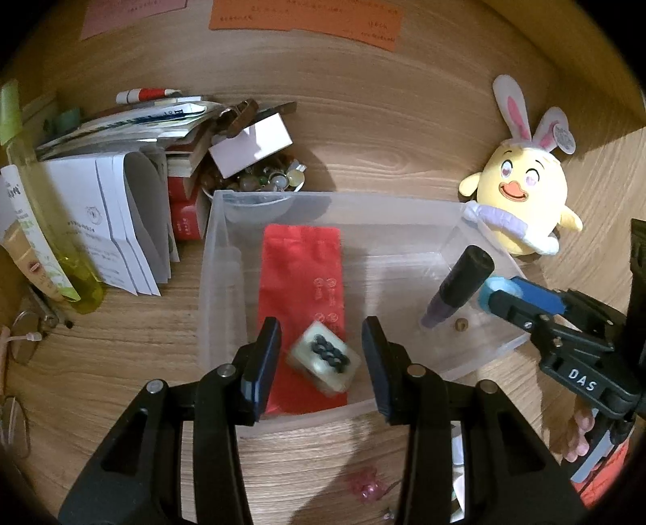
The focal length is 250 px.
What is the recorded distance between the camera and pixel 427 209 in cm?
23.0

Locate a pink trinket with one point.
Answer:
(367, 484)

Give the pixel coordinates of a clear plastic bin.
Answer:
(227, 258)

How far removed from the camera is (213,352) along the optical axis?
9.8 cm

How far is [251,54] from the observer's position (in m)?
0.186

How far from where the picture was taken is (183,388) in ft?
0.229

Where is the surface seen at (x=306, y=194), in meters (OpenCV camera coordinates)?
(-0.013, -0.052, 0.189)

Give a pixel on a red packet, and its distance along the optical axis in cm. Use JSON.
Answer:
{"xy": [300, 279], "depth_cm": 16.0}

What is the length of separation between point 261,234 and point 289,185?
0.064m

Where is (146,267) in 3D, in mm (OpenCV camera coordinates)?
(-137, 5, 157)

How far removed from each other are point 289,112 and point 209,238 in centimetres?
18.8

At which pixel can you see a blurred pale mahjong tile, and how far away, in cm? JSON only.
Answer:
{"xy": [324, 361], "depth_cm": 11.9}

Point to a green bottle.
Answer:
[45, 210]

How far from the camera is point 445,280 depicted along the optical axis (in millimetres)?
171

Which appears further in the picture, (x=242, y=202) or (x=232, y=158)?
(x=232, y=158)

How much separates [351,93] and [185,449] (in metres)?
0.371

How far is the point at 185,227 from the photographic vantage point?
0.679 feet

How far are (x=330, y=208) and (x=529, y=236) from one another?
26.3 cm

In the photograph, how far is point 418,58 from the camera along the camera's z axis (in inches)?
8.30

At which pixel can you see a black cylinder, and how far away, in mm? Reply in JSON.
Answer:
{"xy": [461, 282], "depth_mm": 155}

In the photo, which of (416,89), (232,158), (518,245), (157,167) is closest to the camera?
(157,167)

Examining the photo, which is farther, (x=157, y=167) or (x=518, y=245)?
(x=518, y=245)

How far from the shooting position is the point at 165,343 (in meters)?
0.160
